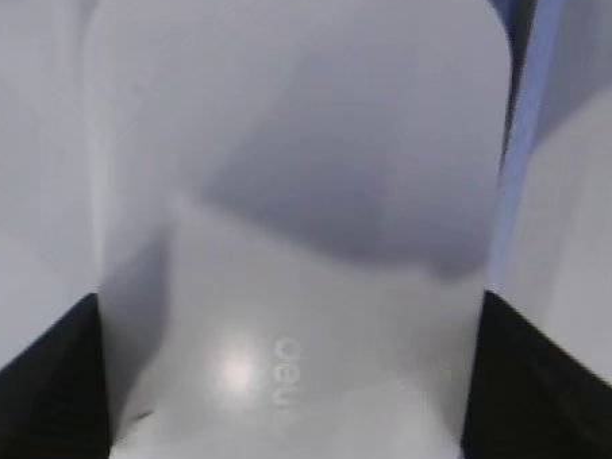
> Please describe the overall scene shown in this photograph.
The blurry close-up is dominated by a pale grey-white object with rounded upper corners, marked by shadow and a bright reflection. Faint, light lettering appears sideways near its lower part, and dark gripper fingers are visible at the lower left and lower right. The surroundings are pale, with a bluish strip running along the right side.
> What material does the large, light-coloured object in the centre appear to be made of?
Possibly smooth, glossy plastic
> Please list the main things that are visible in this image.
Pale rounded object, dark gripper fingers, pale background surfaces
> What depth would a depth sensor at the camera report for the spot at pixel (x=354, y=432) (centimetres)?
11.5 cm
